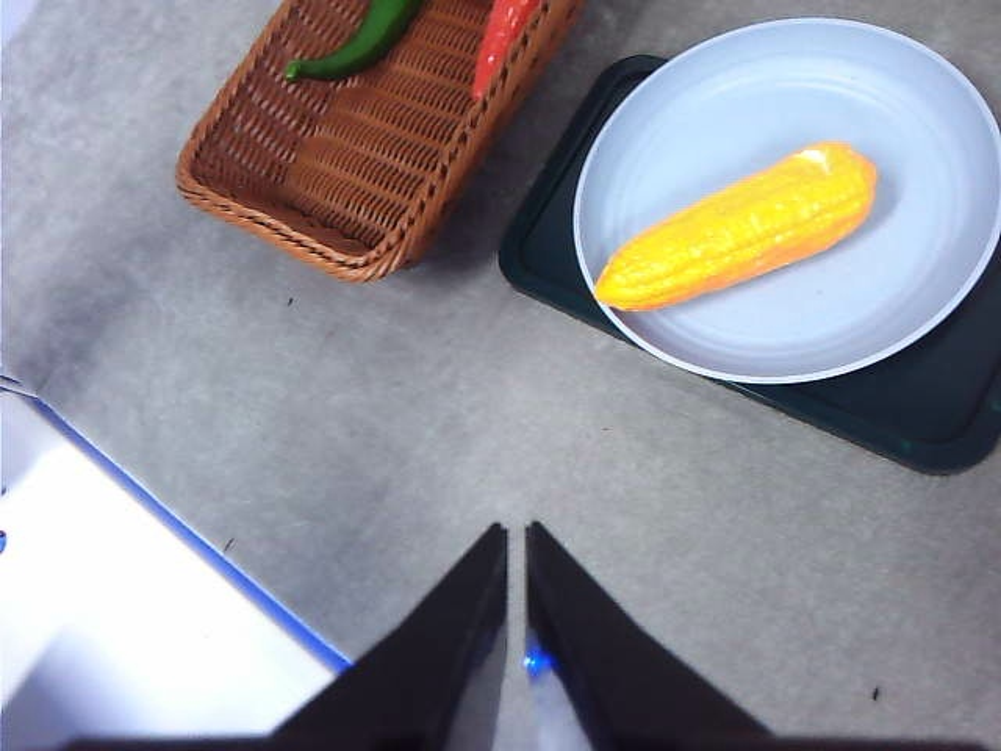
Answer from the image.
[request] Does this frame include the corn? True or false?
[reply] True
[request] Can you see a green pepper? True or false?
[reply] True
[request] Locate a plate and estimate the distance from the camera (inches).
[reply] (814, 321), 13.6 in
